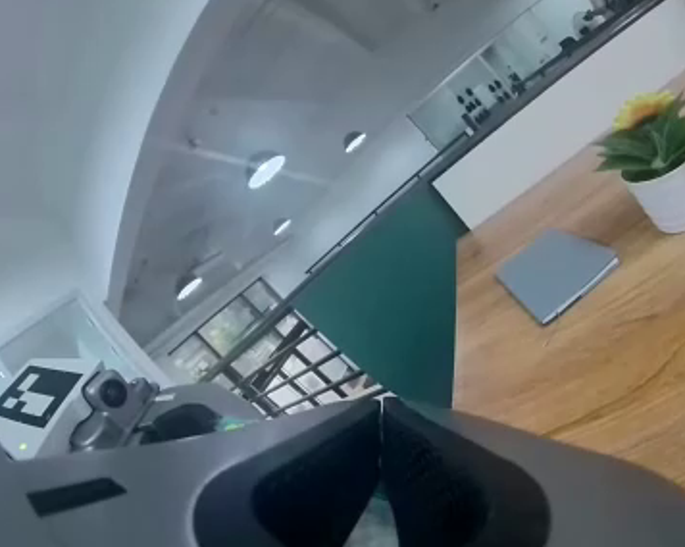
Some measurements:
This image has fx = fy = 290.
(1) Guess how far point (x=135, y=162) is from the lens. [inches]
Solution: 57.8
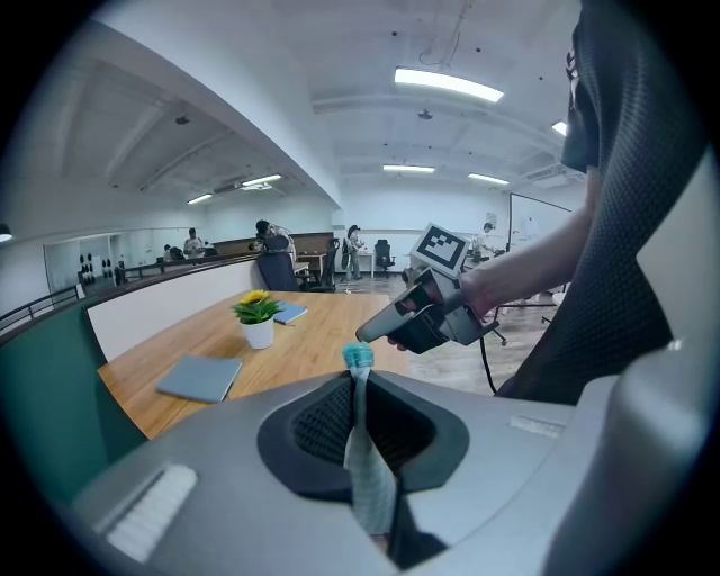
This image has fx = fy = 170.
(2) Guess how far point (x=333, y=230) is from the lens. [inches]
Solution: 187.1
